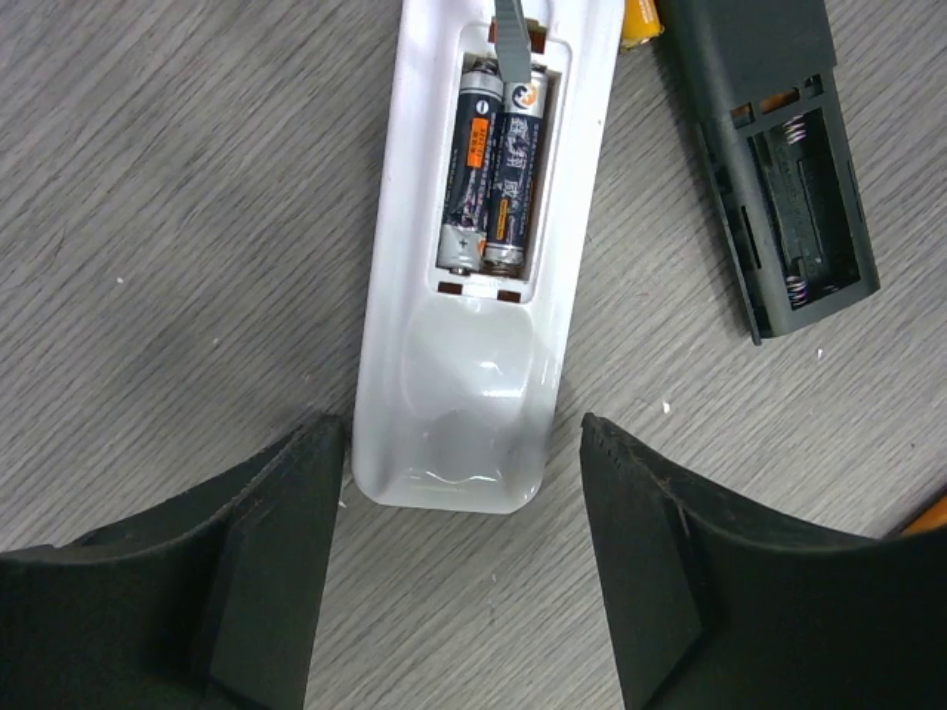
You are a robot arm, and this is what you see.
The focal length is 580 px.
The side-to-side move that centers the gripper on the black remote is 8 cm to the right.
The straight-line distance between the gripper tips and the white remote control is 4 cm.
